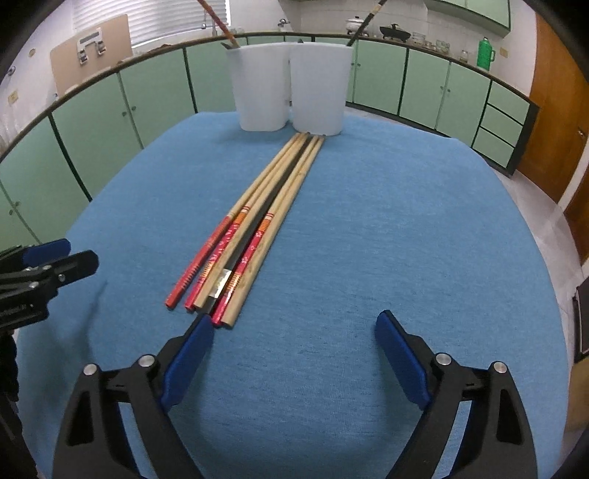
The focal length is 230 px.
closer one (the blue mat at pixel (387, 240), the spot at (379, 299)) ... The spot at (379, 299)
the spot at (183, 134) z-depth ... 0.299 m
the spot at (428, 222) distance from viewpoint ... 0.162 m
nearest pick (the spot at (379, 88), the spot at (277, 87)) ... The spot at (277, 87)
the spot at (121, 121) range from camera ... 0.837 m
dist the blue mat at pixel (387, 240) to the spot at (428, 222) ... 0.049 m
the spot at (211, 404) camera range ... 0.089 m
